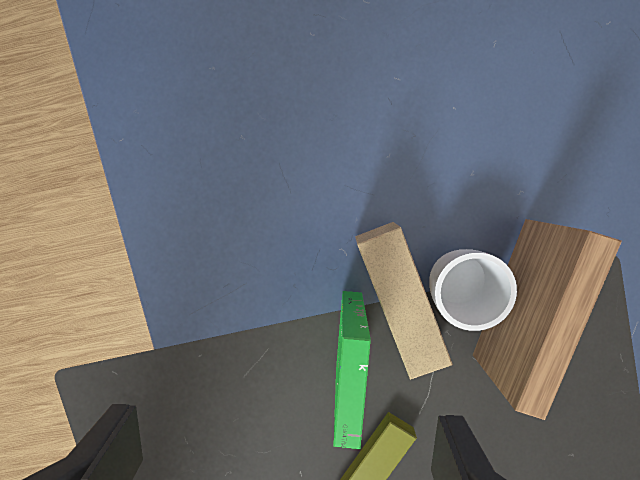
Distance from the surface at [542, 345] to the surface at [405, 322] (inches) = 3.1 inches
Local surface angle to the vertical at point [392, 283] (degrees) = 90 degrees
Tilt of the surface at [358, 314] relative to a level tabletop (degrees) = 90 degrees
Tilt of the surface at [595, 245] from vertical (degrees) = 90 degrees
